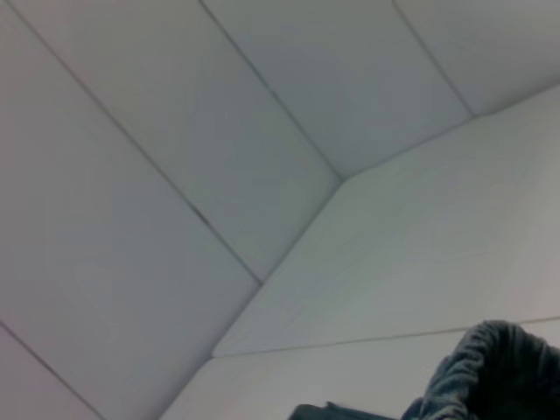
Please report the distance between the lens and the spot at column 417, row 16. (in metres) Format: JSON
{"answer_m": 0.882}
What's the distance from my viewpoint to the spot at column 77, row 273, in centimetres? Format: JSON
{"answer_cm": 90.8}
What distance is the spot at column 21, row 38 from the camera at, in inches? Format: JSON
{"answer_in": 36.1}
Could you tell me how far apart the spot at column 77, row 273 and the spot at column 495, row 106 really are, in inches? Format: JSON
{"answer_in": 30.4}
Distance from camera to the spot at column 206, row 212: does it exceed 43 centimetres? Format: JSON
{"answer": true}
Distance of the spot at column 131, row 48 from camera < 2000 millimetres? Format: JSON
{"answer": true}
